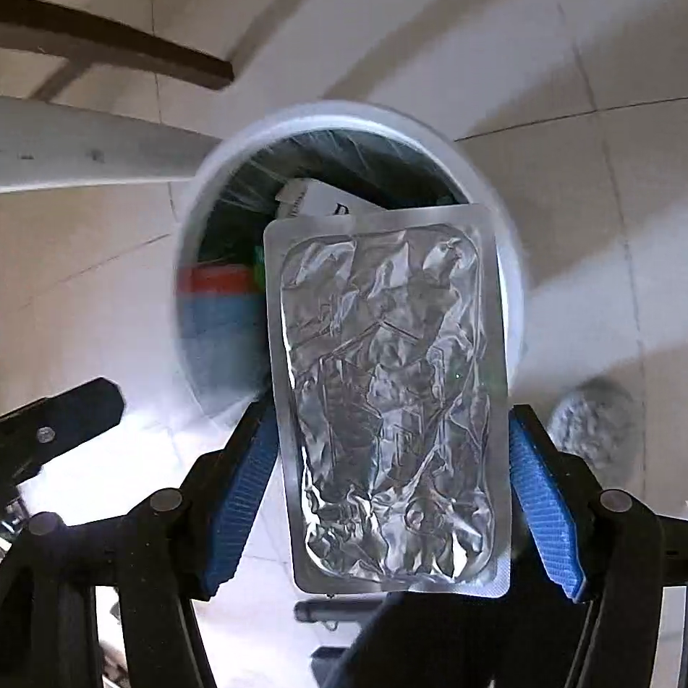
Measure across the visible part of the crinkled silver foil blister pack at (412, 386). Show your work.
True size ≈ 6.3 cm
Opposite edges: (276, 397), (507, 380)
Size in the image = √((507 - 276)² + (397 - 380)²) = 232 px
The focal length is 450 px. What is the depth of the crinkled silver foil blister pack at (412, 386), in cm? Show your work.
Distance from the camera = focal length × true size / size in the image = 450 × 6.3 / 232 = 12.2 cm
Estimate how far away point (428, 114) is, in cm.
48.6
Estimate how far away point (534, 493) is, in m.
0.089
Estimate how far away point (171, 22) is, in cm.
57.4
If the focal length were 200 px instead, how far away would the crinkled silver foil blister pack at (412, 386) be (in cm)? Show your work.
Distance from the camera = focal length × true size / size in the image = 200 × 6.3 / 232 = 5.4 cm
